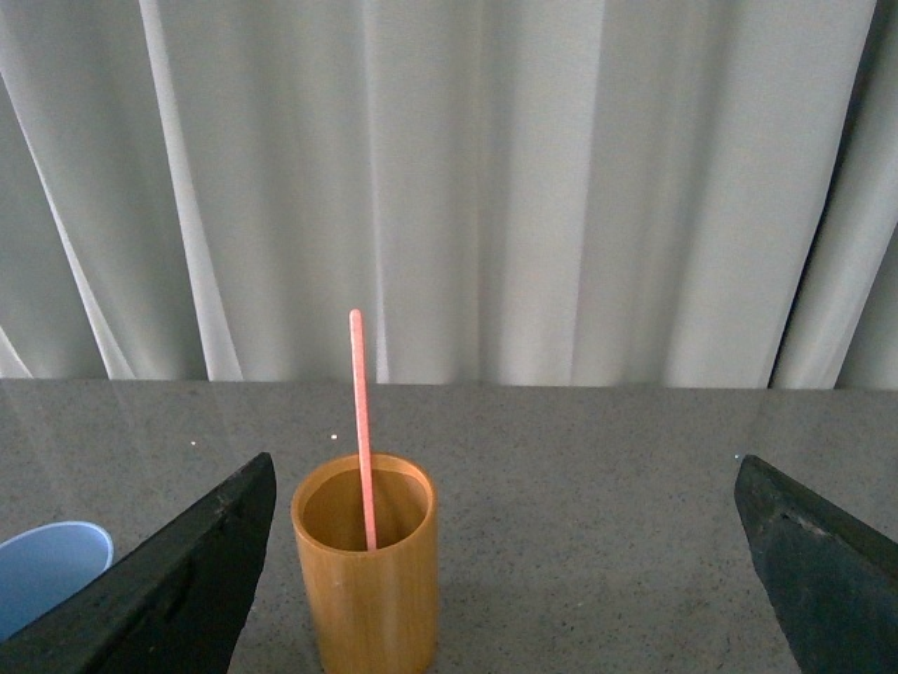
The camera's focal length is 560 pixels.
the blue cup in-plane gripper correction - left by 24.3 centimeters / down by 20.4 centimeters
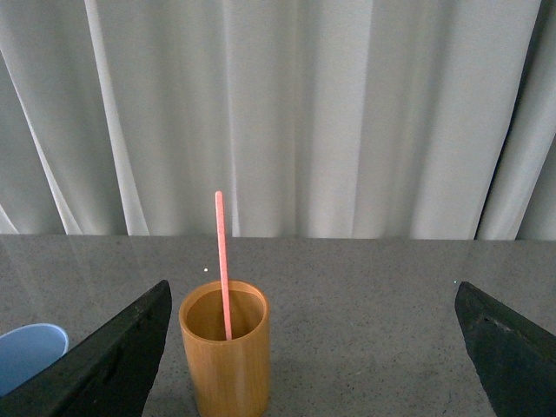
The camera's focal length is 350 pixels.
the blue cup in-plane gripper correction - left by 24.4 centimeters / down by 20.3 centimeters
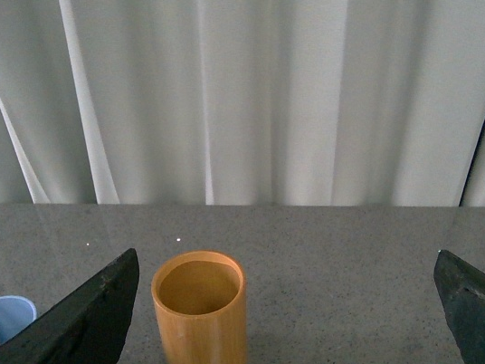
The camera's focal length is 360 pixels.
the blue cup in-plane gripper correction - left by 22.8 centimeters / down by 20.4 centimeters
